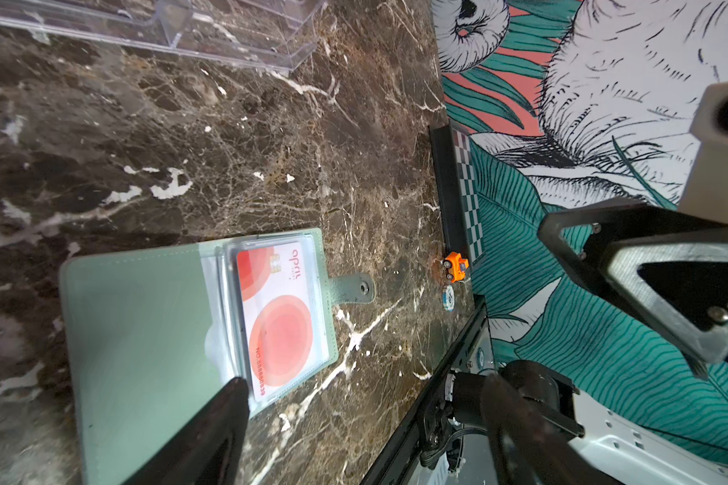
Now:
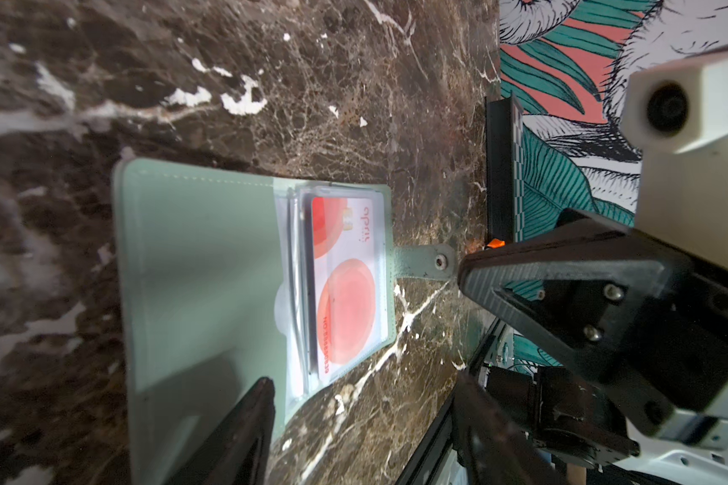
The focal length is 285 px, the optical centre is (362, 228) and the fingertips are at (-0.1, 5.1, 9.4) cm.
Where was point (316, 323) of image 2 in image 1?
[249, 354]
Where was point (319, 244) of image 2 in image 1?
[247, 288]
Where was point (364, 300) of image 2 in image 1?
[299, 329]
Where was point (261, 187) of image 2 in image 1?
[188, 253]
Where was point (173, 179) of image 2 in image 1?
[107, 265]
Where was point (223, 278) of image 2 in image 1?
[157, 329]
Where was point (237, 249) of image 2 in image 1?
[169, 304]
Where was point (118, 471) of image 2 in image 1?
out of view
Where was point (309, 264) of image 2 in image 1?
[239, 306]
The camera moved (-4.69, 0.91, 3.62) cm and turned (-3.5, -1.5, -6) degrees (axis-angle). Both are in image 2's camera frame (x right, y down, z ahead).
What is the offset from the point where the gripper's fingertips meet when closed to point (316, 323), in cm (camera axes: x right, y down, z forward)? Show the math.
In image 1: (249, 354)
Lens distortion: small
Corrected for the turn = (249, 354) rotated by (3.5, 1.5, 6) degrees = (249, 321)
Parallax in x = 249 - 316 = -67 px
Pixels from centre = 249 - 362 = -113 px
Depth = (focal length · move right - pixels from centre · move ahead) / parallax = (285 · (-4.69) - (-113) · 3.62) / (-67) = (-1336.65 - (-409.06)) / (-67) = -927.59 / (-67) = 13.8 cm
Right of the camera ≈ -2.2 cm
Down from the camera ≈ 4.3 cm
Offset = (right, down, depth) - fingertips = (-2.2, 4.3, 13.8) - (-0.1, 5.1, 9.4) = (-2.1, -0.8, 4.4) cm
Is that point where the fingertips would close? no
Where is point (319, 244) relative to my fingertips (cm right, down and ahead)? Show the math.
In image 1: (247, 288)
Lens distortion: small
Corrected for the turn = (247, 288) rotated by (3.5, 1.5, 6) degrees = (252, 258)
Parallax in x = 252 - 319 = -67 px
Pixels from centre = 252 - 362 = -110 px
Depth = (focal length · move right - pixels from centre · move ahead) / parallax = (285 · (-4.69) - (-110) · 3.62) / (-67) = (-1336.65 - (-398.2)) / (-67) = -938.45 / (-67) = 14.0 cm
Right of the camera = (x - centre x) · depth / focal length = (319 - 362) · 14.0 / 285 = -2.1 cm
Down from the camera = (y - centre y) · depth / focal length = (244 - 228) · 14.0 / 285 = 0.8 cm
Offset = (right, down, depth) - fingertips = (-2.1, 0.8, 14.0) - (-0.1, 5.1, 9.4) = (-2.0, -4.3, 4.6) cm
Is that point where the fingertips would close? no
